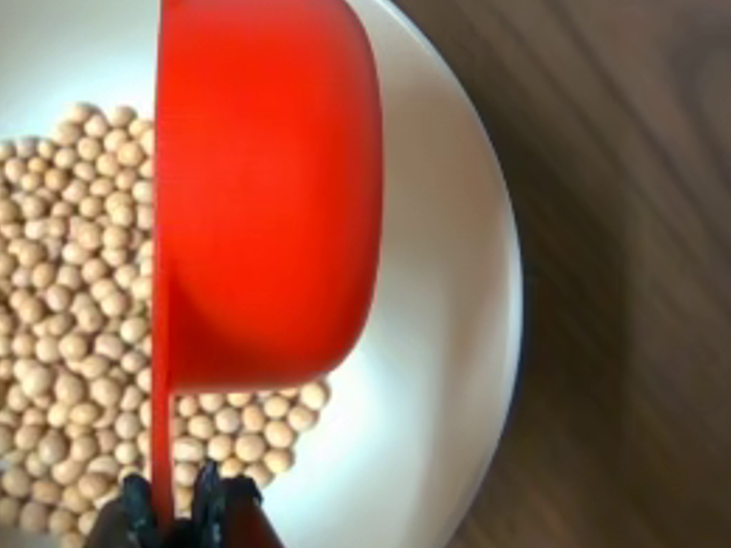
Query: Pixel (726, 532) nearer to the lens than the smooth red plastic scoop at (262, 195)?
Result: No.
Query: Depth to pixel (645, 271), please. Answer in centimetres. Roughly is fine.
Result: 30 centimetres.
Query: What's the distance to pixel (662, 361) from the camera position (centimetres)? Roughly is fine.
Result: 29 centimetres.
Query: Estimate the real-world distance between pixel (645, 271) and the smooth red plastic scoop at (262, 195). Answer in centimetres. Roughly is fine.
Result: 21 centimetres.
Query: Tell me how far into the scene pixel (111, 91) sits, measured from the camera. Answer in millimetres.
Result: 233 millimetres.
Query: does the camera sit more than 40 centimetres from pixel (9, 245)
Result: No.
